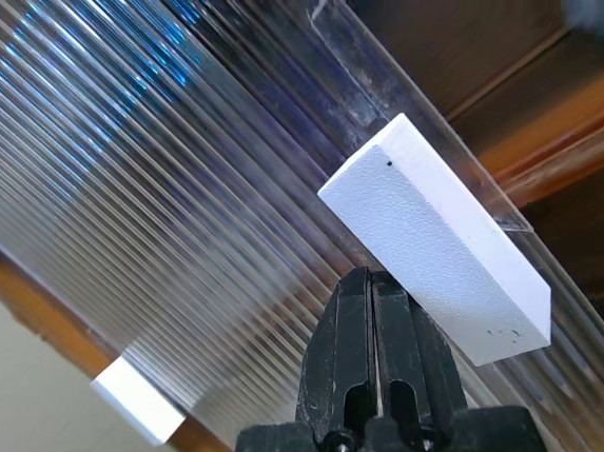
Input: The white handle width in inches? Return JSON.
Output: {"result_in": 1.0}
Input: Roughly how long would you say the white handle is in inches? Return JSON.
Output: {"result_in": 2.2}
